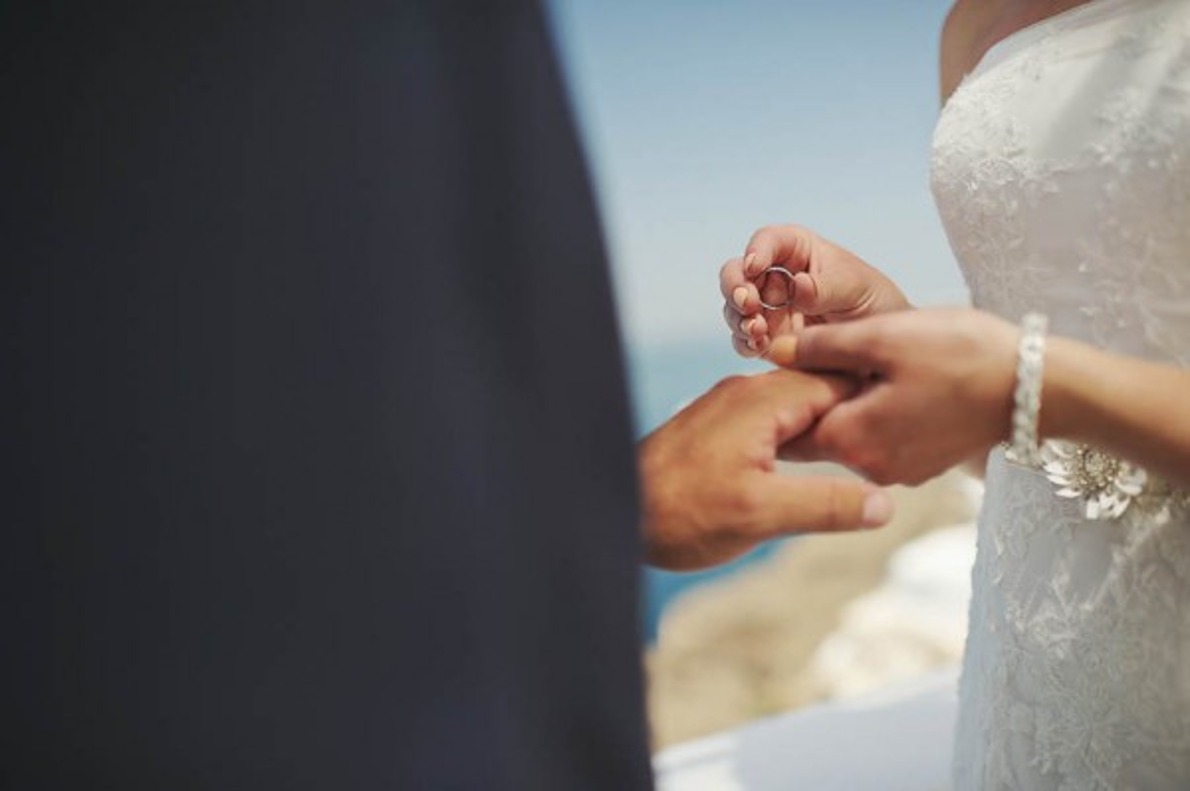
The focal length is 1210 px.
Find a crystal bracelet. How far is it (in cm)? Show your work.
Location: (1028, 391)
Endpoints: (1022, 462), (1034, 314)
Size in pixels = sqrt((1034 - 1022)**2 + (462 - 314)**2) = 148 px
Real size ~ 6.6 cm
Depth = focal length * real size / size in pixels = 1210 * 6.6 / 148 = 54.0 cm
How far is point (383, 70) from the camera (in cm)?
38.5
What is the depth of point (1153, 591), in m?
0.640
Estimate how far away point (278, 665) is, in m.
0.391
